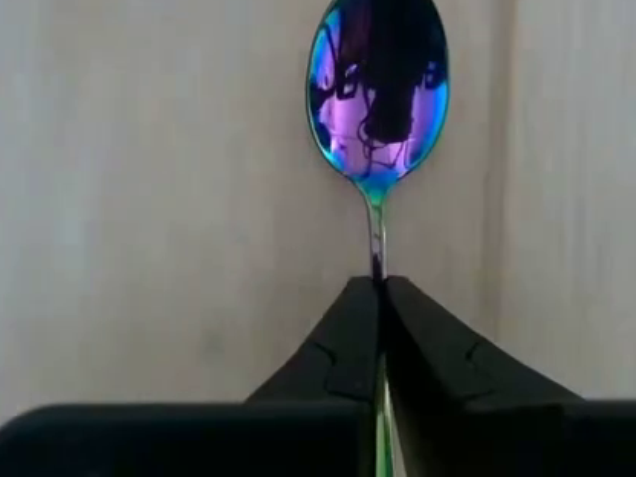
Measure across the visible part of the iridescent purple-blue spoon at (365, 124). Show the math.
Physical span ~ 2.8 cm
Edges: (309, 120), (439, 130)
Apparent span = sqrt((439 - 309)**2 + (130 - 120)**2) = 130 px
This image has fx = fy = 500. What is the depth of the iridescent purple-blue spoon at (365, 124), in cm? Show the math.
Distance from the camera = focal length * physical span / apparent span = 500 * 2.8 / 130 = 10.8 cm
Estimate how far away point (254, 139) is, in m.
0.119
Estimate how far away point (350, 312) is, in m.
0.085
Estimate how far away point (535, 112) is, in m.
0.122
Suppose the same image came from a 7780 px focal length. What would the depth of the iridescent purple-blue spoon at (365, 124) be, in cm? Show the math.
Distance from the camera = focal length * physical span / apparent span = 7780 * 2.8 / 130 = 167.6 cm
